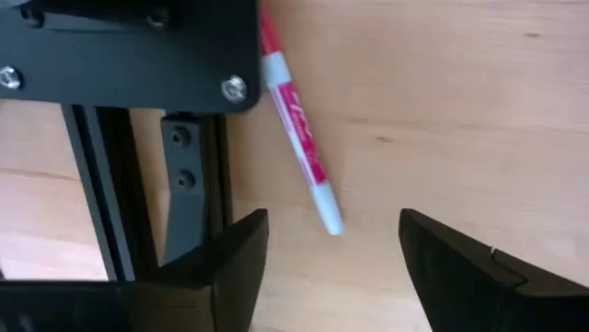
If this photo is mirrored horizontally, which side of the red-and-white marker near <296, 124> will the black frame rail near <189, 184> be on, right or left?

Right

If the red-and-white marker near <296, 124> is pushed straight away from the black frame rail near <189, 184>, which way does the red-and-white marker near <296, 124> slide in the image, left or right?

Right

